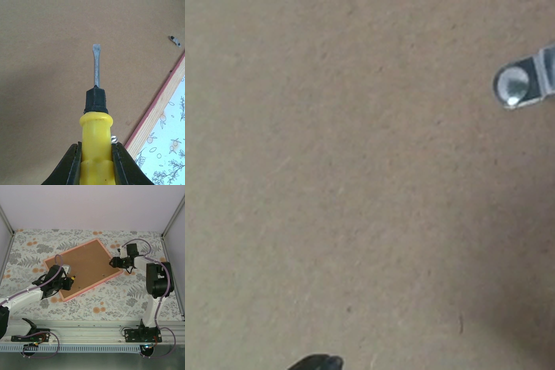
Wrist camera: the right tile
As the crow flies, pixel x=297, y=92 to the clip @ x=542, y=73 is 62 mm.
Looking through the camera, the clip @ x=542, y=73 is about 115 mm away.
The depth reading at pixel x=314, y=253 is 152 mm.
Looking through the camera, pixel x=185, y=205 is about 180 mm away.
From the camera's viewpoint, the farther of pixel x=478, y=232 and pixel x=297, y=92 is pixel x=297, y=92.
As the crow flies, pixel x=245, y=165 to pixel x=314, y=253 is 29 mm.
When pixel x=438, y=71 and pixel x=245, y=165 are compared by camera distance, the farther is pixel x=245, y=165.
